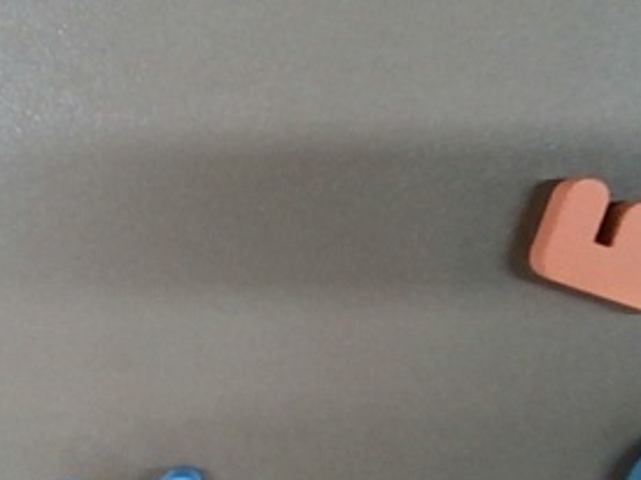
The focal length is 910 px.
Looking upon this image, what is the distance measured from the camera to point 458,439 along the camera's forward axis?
190 millimetres

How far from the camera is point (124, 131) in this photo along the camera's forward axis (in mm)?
175

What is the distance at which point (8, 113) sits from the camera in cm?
17.1

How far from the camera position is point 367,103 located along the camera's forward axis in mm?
181

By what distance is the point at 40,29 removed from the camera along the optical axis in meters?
0.171

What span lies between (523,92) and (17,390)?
0.117 m

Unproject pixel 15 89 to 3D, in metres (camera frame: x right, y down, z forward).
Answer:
(-0.060, -0.029, 0.171)

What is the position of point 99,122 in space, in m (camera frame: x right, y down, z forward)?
(-0.044, -0.023, 0.174)

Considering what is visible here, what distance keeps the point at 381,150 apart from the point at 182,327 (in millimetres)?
53

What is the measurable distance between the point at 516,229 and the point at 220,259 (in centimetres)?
5.9

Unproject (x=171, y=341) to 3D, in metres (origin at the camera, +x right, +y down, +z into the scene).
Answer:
(-0.030, 0.021, 0.180)

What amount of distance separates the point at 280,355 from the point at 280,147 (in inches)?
1.64

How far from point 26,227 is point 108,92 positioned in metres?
0.031

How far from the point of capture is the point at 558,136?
0.611 ft

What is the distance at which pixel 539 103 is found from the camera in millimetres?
185

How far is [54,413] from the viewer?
0.585 feet

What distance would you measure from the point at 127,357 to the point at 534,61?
9.9 cm

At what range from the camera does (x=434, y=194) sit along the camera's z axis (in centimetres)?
18.4
